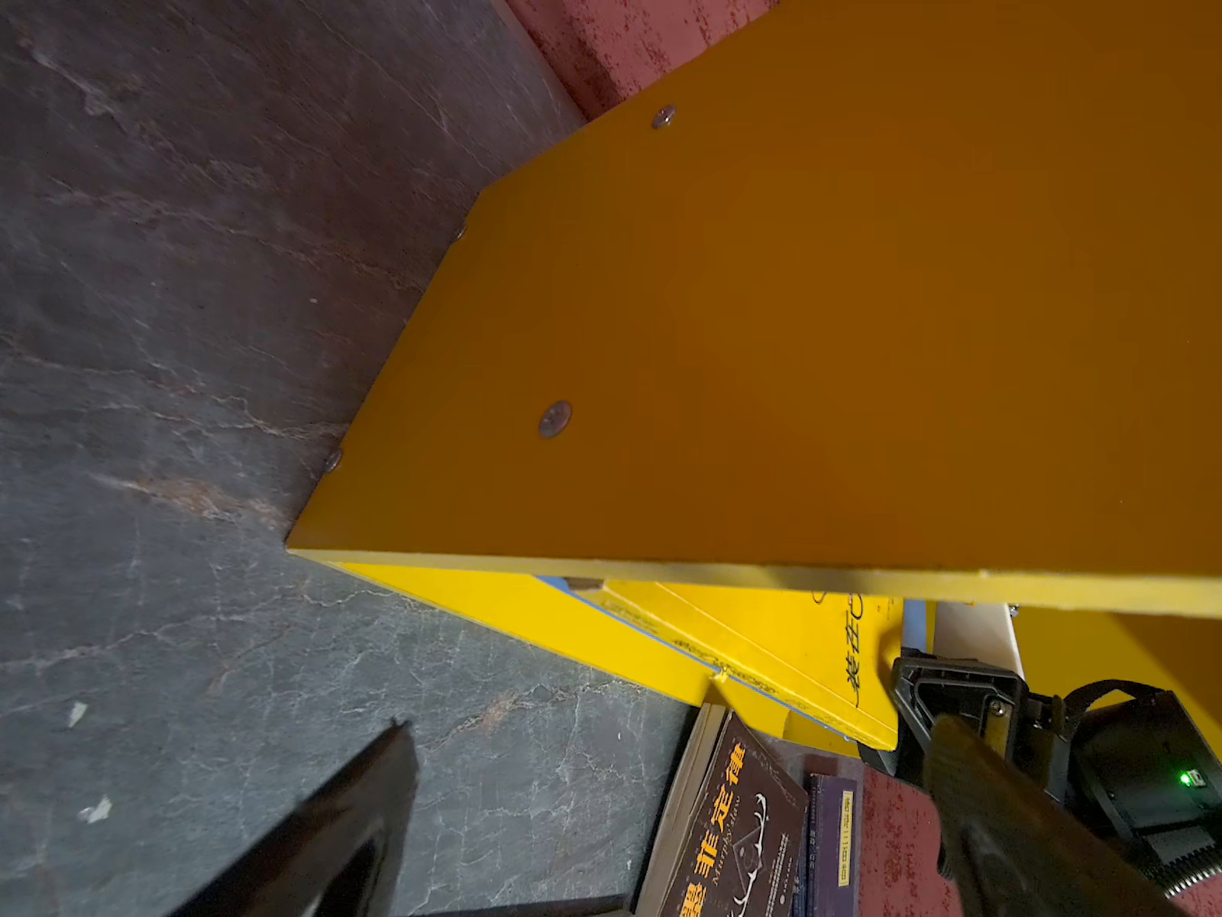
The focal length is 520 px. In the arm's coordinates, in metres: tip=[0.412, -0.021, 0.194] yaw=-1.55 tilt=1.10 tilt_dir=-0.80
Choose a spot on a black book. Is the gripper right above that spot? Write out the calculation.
Black book: pixel (738, 834)
Spot straight below the gripper: (270, 654)
Error right in the image: about 0.334 m
Error up in the image: about -0.174 m
Image right, in the arm's axes = (cos(yaw), sin(yaw)) = (cos(-1.55), sin(-1.55)) = (0.021, -1.000)
Image up, in the arm's axes = (-sin(yaw), cos(yaw)) = (1.000, 0.021)
Move = error right * image right + error up * image up = 0.334 * (0.021, -1.000) + (-0.174) * (1.000, 0.021) = (-0.167, -0.338) m
Target = tip + move = (0.412, -0.021) + (-0.167, -0.338) = (0.245, -0.359) m
Length of the move = sqrt((-0.167)^2 + (-0.338)^2) = 0.377 m
Lined up (within 0.02 m)? 0.377 >= 0.02, so no
